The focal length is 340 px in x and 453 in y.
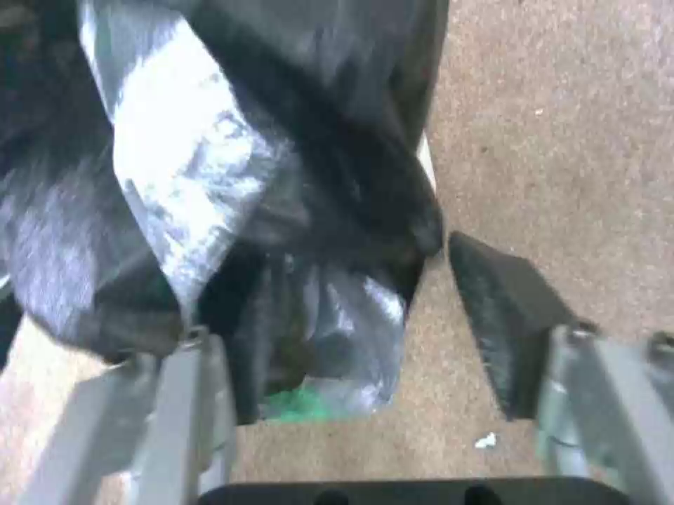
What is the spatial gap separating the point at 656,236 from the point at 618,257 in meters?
0.031

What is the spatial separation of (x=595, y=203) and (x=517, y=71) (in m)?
0.134

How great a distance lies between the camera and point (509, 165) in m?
0.357

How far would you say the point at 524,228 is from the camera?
0.341 m

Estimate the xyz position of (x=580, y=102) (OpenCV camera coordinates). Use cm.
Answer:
(24.4, -11.5, 34.1)

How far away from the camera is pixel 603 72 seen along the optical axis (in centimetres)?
33.8

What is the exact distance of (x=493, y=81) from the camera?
0.378 m

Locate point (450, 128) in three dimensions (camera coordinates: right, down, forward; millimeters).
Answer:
(127, -106, 387)

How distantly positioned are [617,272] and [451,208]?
15.3cm

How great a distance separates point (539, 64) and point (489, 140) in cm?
8.0

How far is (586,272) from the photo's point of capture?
31.4cm

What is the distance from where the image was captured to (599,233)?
31.5cm

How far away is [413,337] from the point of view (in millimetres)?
364

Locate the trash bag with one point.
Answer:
[210,174]

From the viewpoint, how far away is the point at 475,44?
0.394 meters
